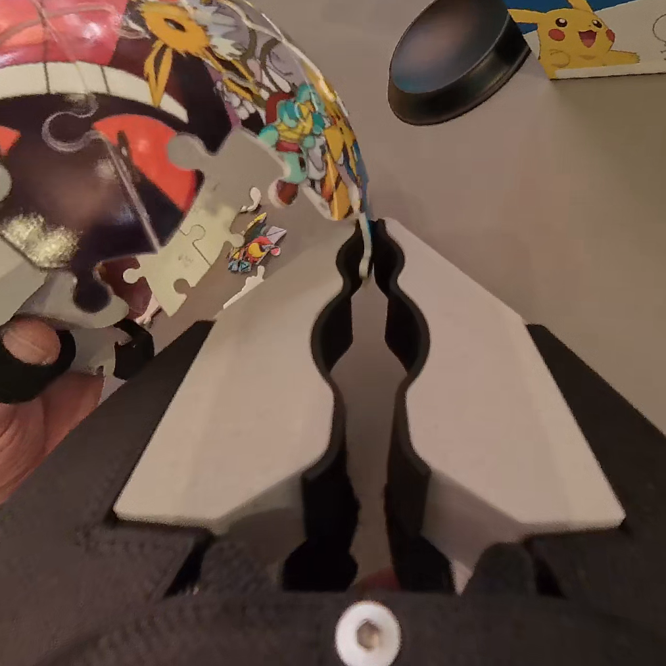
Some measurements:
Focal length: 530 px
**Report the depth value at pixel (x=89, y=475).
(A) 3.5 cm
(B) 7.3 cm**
B

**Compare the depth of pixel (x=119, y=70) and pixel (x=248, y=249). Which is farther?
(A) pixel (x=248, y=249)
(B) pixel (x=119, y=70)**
A

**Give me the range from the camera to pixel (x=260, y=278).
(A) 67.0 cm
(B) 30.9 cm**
B

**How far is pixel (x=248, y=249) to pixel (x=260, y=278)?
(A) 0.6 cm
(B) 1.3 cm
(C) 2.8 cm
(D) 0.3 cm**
C

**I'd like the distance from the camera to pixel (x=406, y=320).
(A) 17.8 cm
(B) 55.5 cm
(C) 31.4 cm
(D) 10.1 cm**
D

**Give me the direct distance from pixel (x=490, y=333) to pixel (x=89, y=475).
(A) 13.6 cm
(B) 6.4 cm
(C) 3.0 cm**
B

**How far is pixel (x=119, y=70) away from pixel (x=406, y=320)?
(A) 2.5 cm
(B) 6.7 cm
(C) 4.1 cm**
B

